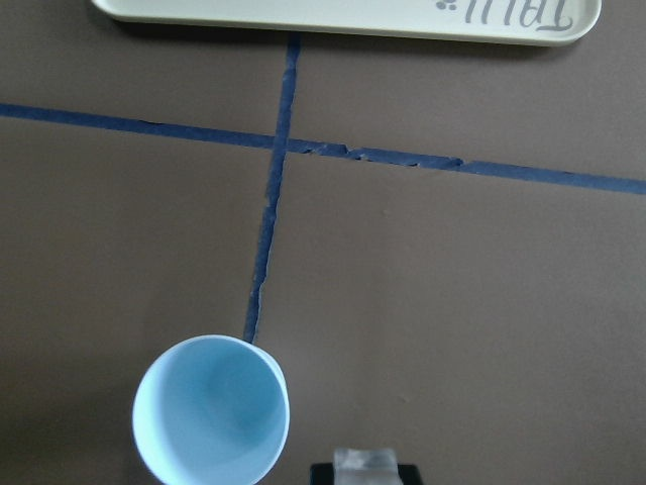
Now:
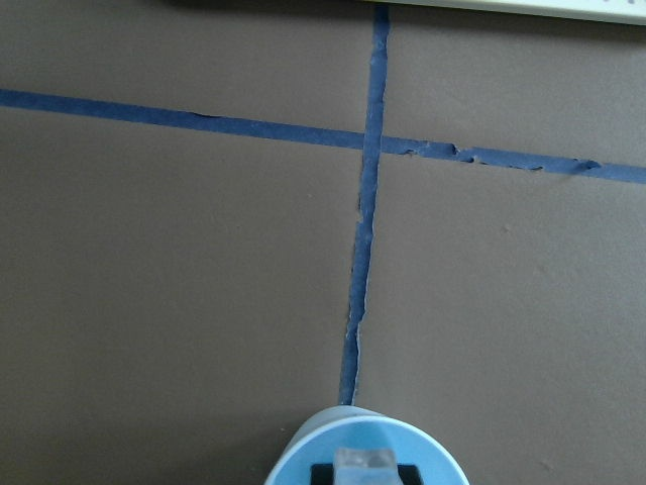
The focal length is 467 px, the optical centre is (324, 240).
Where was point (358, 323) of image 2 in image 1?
[261, 284]
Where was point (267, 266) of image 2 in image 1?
[193, 239]
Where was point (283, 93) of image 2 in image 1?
[212, 104]
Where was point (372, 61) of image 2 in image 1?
[284, 78]
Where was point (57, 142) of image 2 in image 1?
[40, 143]
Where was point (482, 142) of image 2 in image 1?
[369, 144]
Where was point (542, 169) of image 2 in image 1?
[417, 165]
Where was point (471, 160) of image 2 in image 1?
[359, 158]
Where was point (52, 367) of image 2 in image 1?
[32, 310]
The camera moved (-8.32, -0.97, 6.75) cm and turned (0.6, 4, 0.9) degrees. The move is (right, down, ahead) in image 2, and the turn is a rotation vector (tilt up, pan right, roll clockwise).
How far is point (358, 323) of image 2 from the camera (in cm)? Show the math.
Same point in image 1: (261, 284)
Lens distortion: small
With the camera's turn undone = (261, 284) rotated by (-0.6, -4, -0.9) degrees = (228, 291)
Shift in x = 228 − 358 = -130 px
Pixels from centre = 228 − 324 = -96 px
Depth = (focal length × move right − pixels from centre × move ahead) / shift = (467 × (-8.32) − (-96) × 6.75) / (-130) = (-3885.44 − (-648)) / (-130) = -3237.44 / (-130) = 24.9 cm
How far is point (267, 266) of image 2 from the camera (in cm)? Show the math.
Same point in image 1: (193, 239)
Lens distortion: small
With the camera's turn undone = (193, 239) rotated by (-0.6, -4, -0.9) degrees = (157, 246)
Shift in x = 157 − 267 = -110 px
Pixels from centre = 157 − 324 = -167 px
Depth = (focal length × move right − pixels from centre × move ahead) / shift = (467 × (-8.32) − (-167) × 6.75) / (-110) = (-3885.44 − (-1127.25)) / (-110) = -2758.19 / (-110) = 25.1 cm
